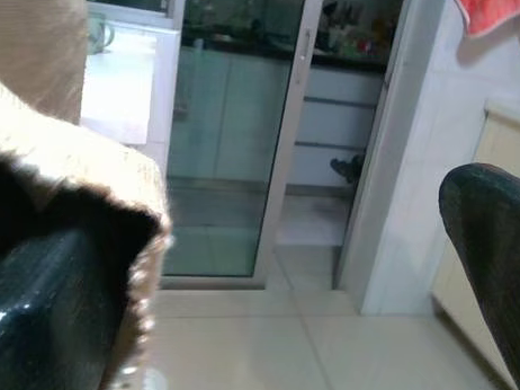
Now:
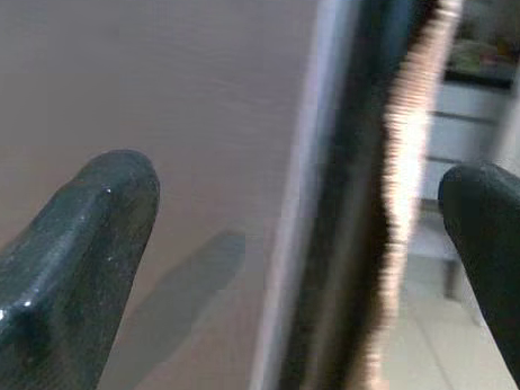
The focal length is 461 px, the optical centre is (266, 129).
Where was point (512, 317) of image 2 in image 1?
on the gripper
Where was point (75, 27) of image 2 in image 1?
out of view
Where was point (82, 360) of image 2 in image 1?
on the gripper
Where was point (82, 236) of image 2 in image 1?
on the gripper
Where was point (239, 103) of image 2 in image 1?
out of view
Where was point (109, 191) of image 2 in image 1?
on the gripper
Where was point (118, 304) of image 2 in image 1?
on the gripper
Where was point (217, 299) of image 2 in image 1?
out of view
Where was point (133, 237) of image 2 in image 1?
on the gripper
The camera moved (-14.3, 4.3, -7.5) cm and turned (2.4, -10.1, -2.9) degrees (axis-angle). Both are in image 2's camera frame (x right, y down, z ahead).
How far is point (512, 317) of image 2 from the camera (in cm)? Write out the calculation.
In image 1: it moves with the camera, so can't triangulate
Depth by eye: about 7.6 cm
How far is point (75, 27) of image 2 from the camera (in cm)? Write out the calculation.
In image 1: out of view, so can't triangulate
Depth by eye: about 13.8 cm
